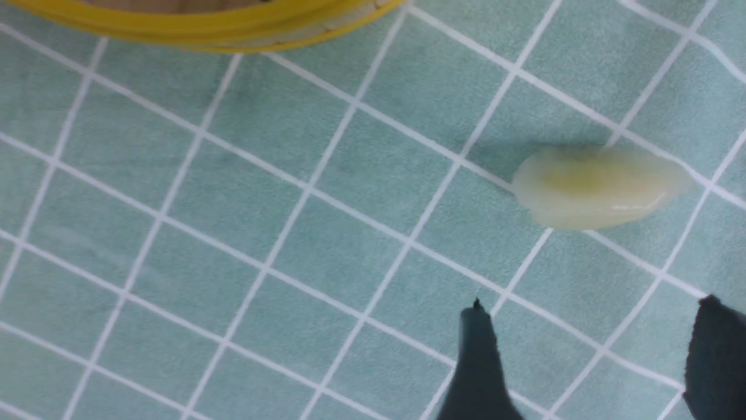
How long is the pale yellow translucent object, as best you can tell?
around 2.9 in

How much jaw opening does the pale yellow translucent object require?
around 1.2 in

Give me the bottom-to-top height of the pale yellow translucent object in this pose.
around 0.8 in

